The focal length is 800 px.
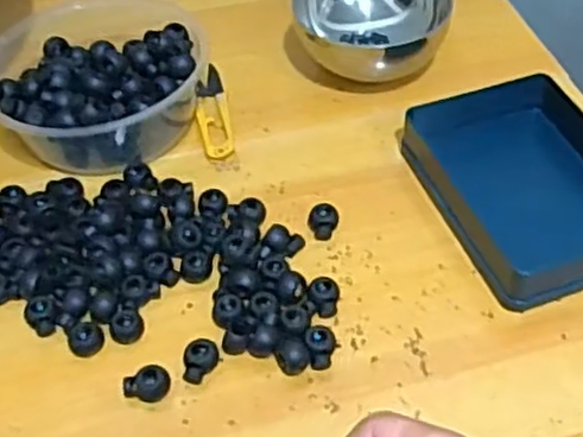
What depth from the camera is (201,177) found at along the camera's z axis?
508 millimetres

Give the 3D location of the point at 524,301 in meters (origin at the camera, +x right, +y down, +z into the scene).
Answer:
(0.126, 0.045, 0.427)

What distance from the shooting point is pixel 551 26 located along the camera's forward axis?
2.944 feet

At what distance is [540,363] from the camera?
16.03 inches

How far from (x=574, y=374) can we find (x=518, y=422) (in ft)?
0.134

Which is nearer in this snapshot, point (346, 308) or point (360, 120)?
point (346, 308)

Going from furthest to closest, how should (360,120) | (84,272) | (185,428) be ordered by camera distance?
(360,120) → (84,272) → (185,428)

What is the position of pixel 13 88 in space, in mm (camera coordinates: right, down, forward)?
(-170, -80, 497)

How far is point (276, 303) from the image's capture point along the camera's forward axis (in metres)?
0.428

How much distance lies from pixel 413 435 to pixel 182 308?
9.38 inches

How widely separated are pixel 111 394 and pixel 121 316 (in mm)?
41

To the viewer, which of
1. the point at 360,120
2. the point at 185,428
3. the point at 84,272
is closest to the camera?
the point at 185,428

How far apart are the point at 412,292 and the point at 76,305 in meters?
0.183

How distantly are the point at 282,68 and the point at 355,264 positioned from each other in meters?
0.190

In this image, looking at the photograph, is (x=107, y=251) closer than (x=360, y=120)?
Yes

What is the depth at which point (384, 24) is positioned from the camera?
1.848 ft

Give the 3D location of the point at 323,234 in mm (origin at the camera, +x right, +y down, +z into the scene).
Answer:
(19, 9, 472)

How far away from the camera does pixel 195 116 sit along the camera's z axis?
542 millimetres

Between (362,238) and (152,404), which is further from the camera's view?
(362,238)

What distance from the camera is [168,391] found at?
410 millimetres

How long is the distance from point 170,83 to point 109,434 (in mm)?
212

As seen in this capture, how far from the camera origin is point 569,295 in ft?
1.426

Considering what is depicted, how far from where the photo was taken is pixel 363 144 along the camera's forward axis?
52.6 cm
